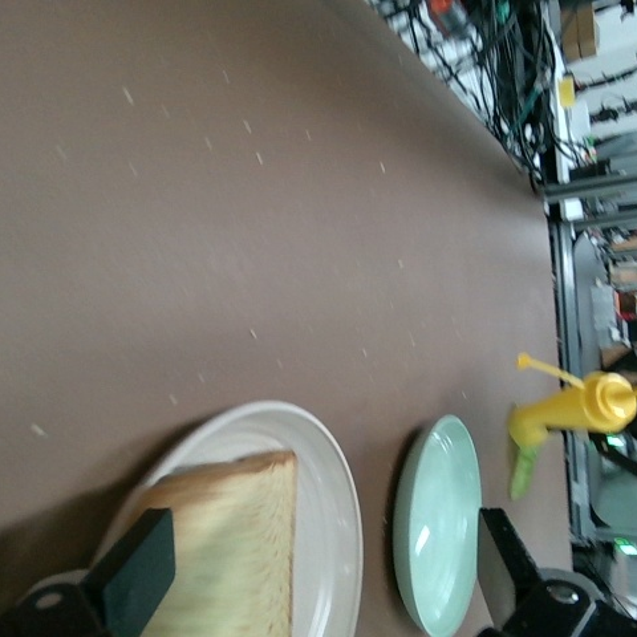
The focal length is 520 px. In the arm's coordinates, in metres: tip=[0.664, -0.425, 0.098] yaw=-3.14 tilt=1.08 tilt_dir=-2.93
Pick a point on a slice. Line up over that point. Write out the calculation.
Slice: at (232, 507)
Going straight down, the gripper lands at: (149, 492)
Gap right in the image ≈ 0.024 m
Gap up in the image ≈ -0.008 m
Image right, in the arm's axes = (cos(yaw), sin(yaw)) = (cos(-3.14), sin(-3.14)) = (-1.000, -0.002)
Image up, in the arm's axes = (-sin(yaw), cos(yaw)) = (0.002, -1.000)
Move = gap right × image right + gap up × image up = 0.024 × (-1.000, -0.002) + (-0.008) × (0.002, -1.000) = (-0.024, 0.008) m
New position = tip + move = (0.664, -0.425) + (-0.024, 0.008) = (0.640, -0.417) m
Length of the move = √((-0.024)² + 0.008²) = 0.025 m
Lined up before the move (within 0.02 m)? 0.025 ≥ 0.02, so no
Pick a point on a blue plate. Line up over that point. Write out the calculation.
Blue plate: at (439, 491)
Going straight down, the gripper lands at: (149, 492)
Gap right in the image ≈ 0.366 m
Gap up in the image ≈ -0.074 m
Image right, in the arm's axes = (cos(yaw), sin(yaw)) = (cos(-3.14), sin(-3.14)) = (-1.000, -0.002)
Image up, in the arm's axes = (-sin(yaw), cos(yaw)) = (0.002, -1.000)
Move = gap right × image right + gap up × image up = 0.366 × (-1.000, -0.002) + (-0.074) × (0.002, -1.000) = (-0.366, 0.073) m
New position = tip + move = (0.664, -0.425) + (-0.366, 0.073) = (0.298, -0.352) m
Length of the move = √((-0.366)² + 0.073²) = 0.373 m
Lined up before the move (within 0.02 m)? 0.373 ≥ 0.02, so no
